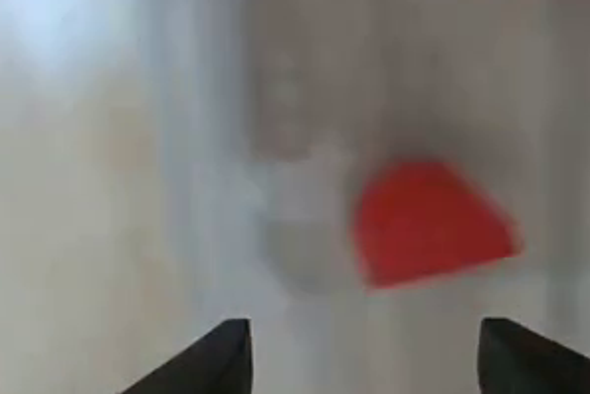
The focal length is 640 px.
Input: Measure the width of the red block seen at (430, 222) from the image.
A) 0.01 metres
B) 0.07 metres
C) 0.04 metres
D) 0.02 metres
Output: C)
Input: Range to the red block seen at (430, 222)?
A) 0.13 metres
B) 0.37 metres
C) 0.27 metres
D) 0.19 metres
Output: D)
